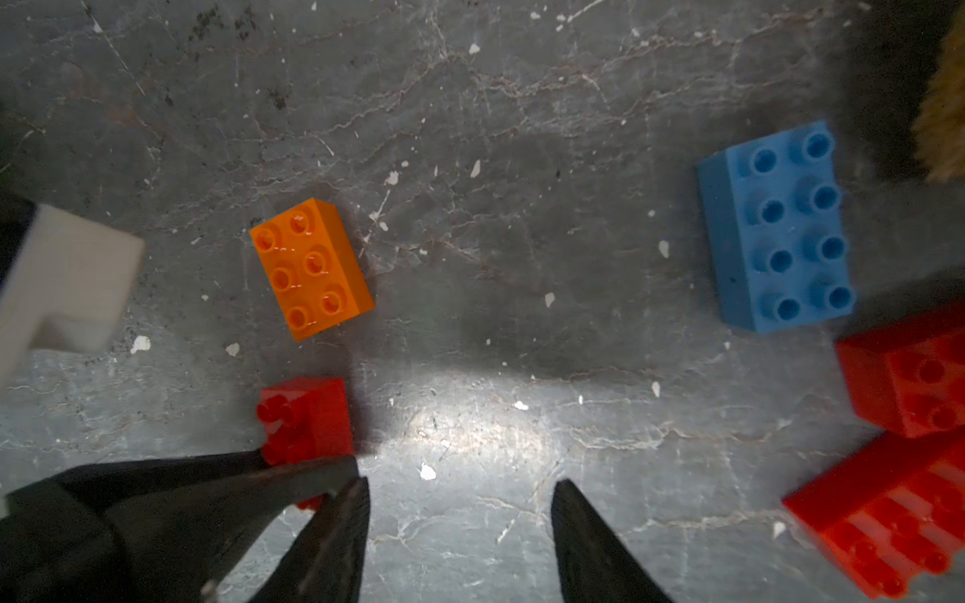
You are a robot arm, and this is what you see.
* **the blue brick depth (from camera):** 11.9 cm.
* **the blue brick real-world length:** 6.3 cm.
